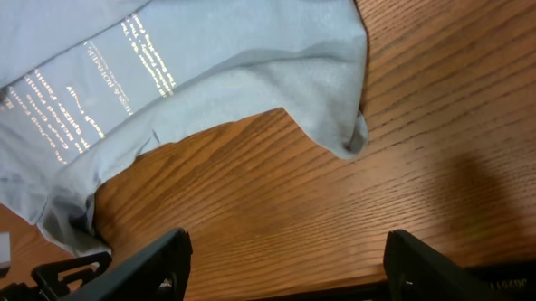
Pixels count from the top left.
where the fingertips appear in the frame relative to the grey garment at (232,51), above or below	Below.
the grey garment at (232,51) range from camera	24.0 cm.
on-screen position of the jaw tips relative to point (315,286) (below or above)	Above.
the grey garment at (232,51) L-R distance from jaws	Left: 4.6 cm.
